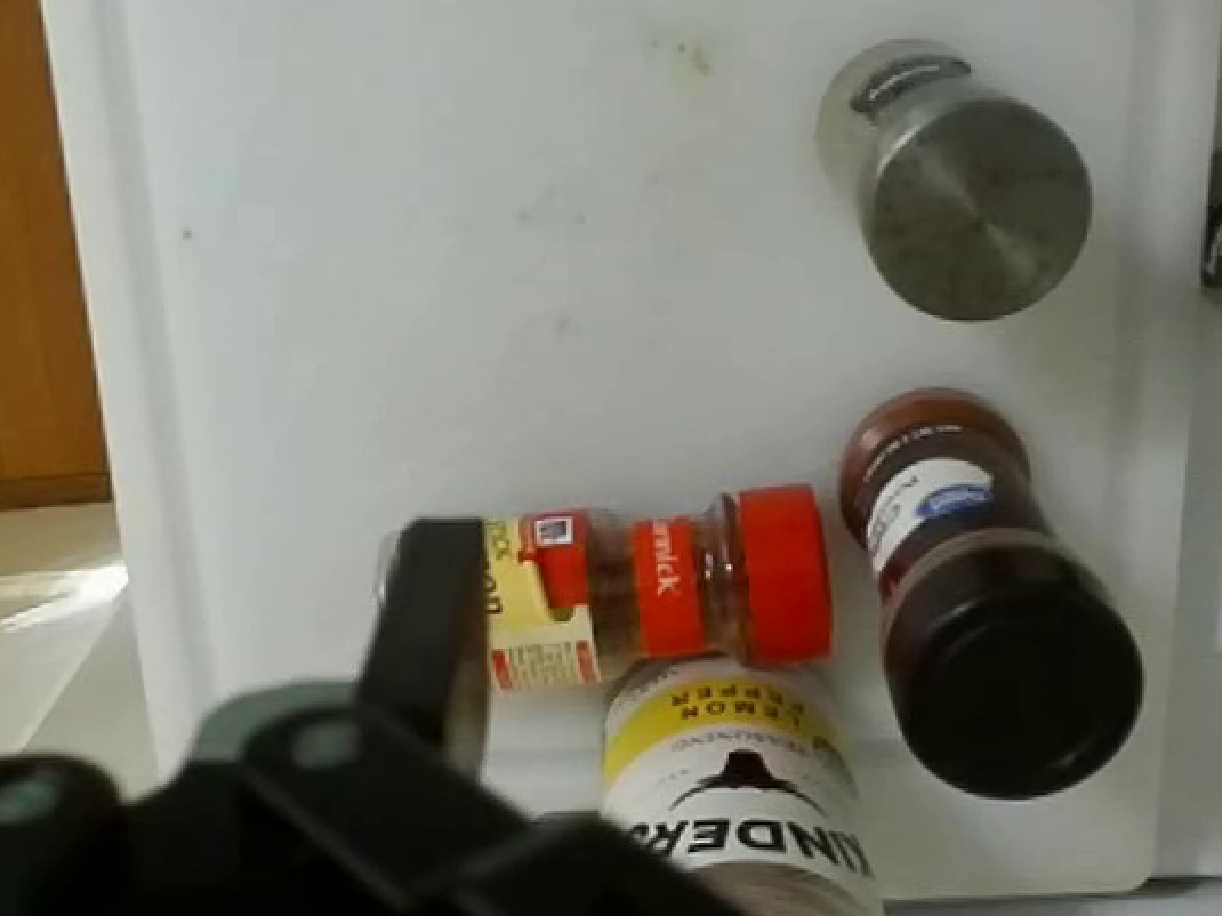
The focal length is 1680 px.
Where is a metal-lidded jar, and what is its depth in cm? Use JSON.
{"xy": [965, 183], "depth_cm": 32.6}
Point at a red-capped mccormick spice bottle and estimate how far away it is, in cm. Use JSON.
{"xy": [617, 588], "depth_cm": 41.1}
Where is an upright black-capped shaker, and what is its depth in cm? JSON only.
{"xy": [987, 588], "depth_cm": 33.5}
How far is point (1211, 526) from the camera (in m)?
0.472
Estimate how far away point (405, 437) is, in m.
0.442
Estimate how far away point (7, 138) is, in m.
1.377
